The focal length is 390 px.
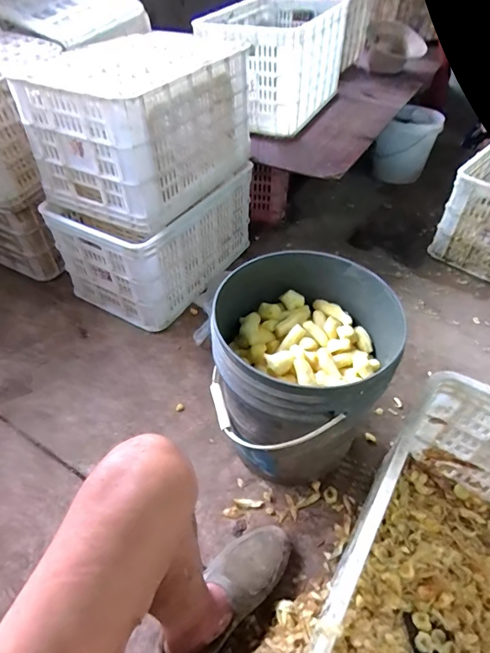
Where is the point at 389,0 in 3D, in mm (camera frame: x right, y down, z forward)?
(763, -1721, 2070)

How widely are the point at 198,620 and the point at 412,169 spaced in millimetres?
1719

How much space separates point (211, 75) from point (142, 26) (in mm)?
399

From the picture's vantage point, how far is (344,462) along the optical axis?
0.84m

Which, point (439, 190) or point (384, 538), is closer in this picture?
point (384, 538)

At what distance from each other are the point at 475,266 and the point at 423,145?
0.63m

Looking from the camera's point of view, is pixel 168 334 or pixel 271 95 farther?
pixel 271 95

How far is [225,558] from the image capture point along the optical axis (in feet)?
2.18

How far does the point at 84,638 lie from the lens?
27.8cm

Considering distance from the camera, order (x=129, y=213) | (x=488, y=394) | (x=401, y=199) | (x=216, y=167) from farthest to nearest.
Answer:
(x=401, y=199), (x=216, y=167), (x=129, y=213), (x=488, y=394)

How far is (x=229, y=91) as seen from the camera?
1.01 metres

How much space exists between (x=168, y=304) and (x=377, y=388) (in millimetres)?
628

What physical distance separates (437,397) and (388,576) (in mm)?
304

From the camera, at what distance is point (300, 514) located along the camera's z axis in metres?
0.76

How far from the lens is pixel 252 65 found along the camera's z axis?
118.7 centimetres

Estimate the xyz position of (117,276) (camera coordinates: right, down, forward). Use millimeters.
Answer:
(-323, -128, 997)

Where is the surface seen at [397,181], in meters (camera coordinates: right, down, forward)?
(0.648, -0.620, 1.671)

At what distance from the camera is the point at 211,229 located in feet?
3.63

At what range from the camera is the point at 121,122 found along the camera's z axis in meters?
0.74

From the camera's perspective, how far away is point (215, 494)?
2.592 ft

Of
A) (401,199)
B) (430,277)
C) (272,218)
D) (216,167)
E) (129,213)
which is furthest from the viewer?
(401,199)

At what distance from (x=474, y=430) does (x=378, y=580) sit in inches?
11.73
